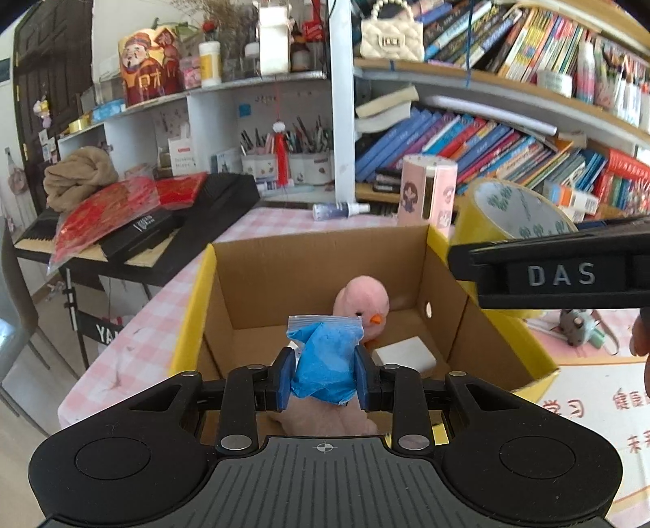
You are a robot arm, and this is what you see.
depth of the small grey toy at <576, 325> Answer: 27.6 centimeters
Range to the white block at <404, 353>? Answer: 27.5 centimeters
What distance separates the open cardboard box at <260, 260> from the camera? Answer: 30.0 centimeters
Work out how far the pink plush chick at <365, 303> is from the camera's viewpoint. Answer: 27.1 centimeters
Given pixel <331, 119> and pixel <431, 187>, return the one farther from the camera. Answer: pixel <331, 119>
Would you say pixel <354, 265> is behind pixel <228, 84>, depth-wise, from the camera's view? Answer yes or no. Answer: no
Pixel <550, 90> closer than 20 centimeters to the lens? Answer yes or no. Answer: no
Pixel <99, 131> vs pixel <272, 26>, which is nearer the lens? Answer: pixel <272, 26>
